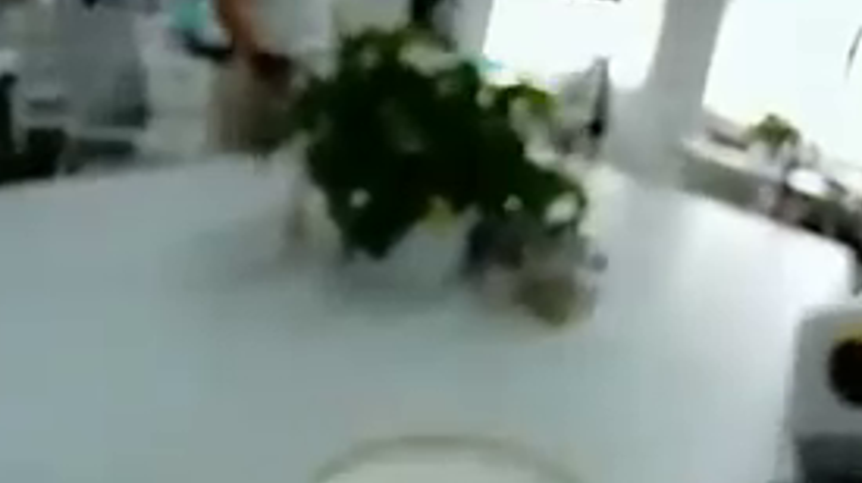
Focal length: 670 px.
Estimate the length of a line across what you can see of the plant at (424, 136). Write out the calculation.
Physical size ≈ 31.3 cm
Edge pixels: (301, 152), (553, 120)
Size in pixels = √((553 - 301)² + (152 - 120)²) = 254 px
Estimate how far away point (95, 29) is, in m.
2.227
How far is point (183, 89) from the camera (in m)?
2.551
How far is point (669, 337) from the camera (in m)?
0.863
